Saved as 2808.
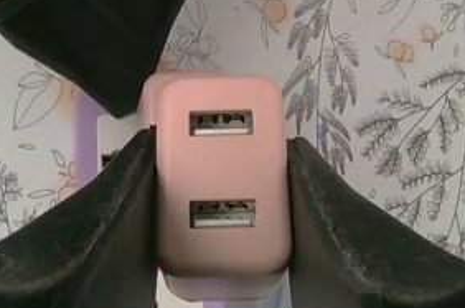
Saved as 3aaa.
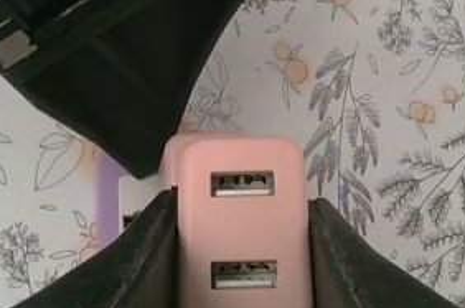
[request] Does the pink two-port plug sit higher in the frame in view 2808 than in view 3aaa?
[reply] yes
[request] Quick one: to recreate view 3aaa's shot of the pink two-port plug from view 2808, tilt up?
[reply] yes
